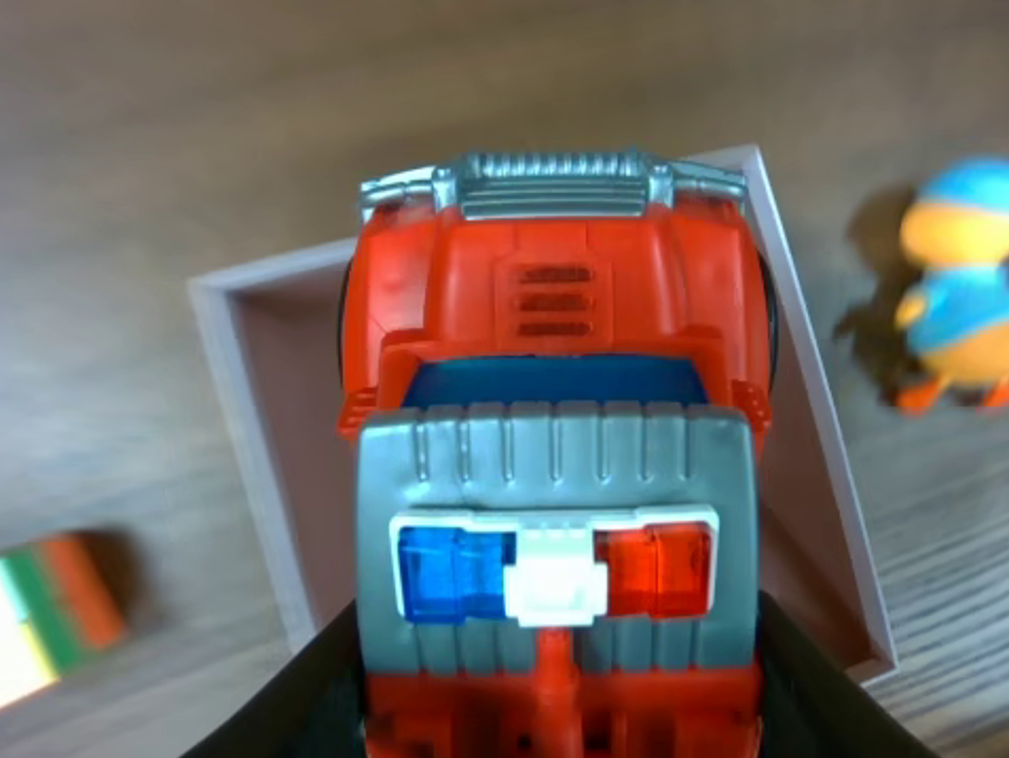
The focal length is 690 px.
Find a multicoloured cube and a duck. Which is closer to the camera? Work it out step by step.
Multicoloured cube: pixel (7, 621), depth ≈ 24.0 cm
Duck: pixel (971, 316), depth ≈ 30.4 cm
Depths: 24.0 < 30.4
Answer: multicoloured cube
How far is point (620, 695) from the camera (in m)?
0.073
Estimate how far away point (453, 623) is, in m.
0.071
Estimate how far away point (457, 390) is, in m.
0.078
